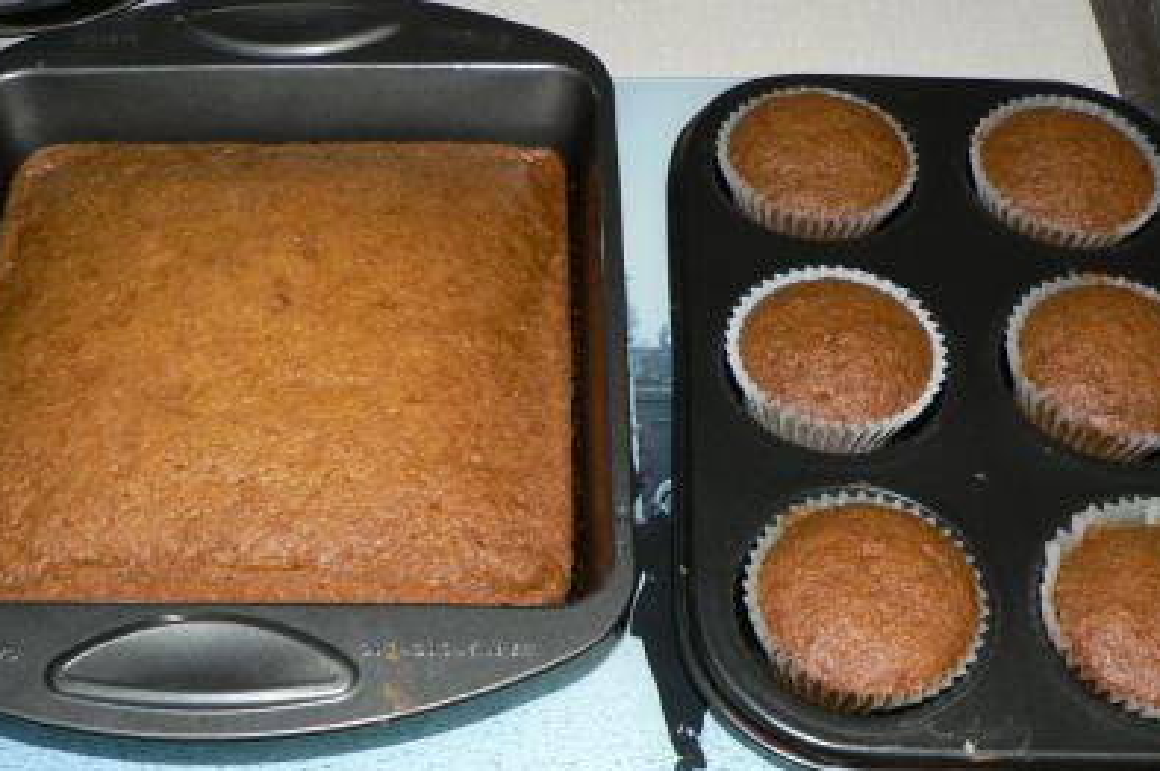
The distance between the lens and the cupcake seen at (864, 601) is 62.0 centimeters.
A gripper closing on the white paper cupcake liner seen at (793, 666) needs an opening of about 7.2 centimeters.
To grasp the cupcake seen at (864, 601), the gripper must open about 7.2 centimeters.
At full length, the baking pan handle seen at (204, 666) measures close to 8.5 centimeters.
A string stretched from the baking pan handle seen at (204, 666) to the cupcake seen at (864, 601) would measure 19.5 centimeters.
